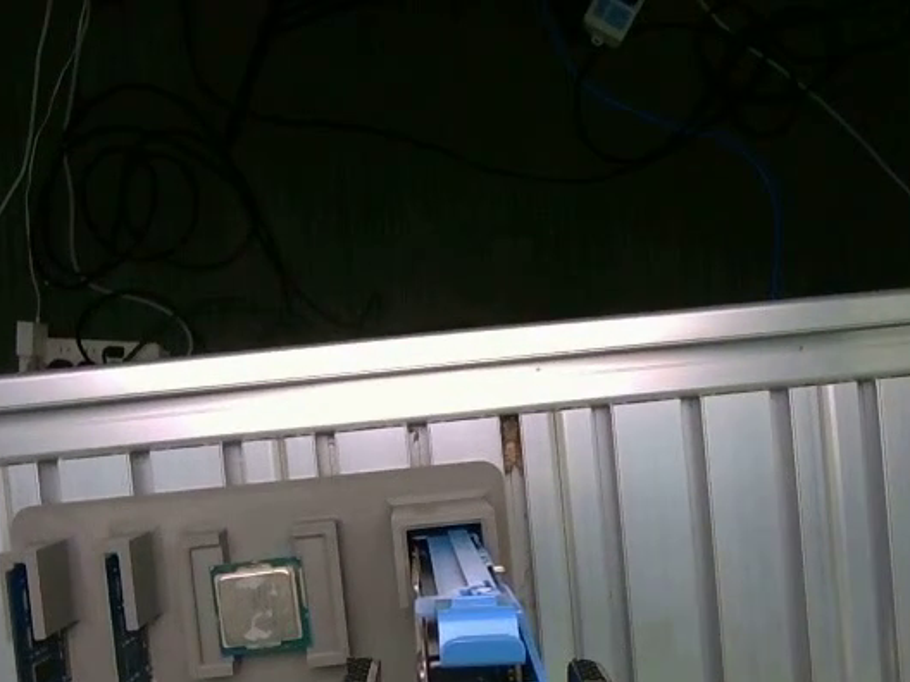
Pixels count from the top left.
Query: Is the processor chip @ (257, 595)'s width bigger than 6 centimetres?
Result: No.
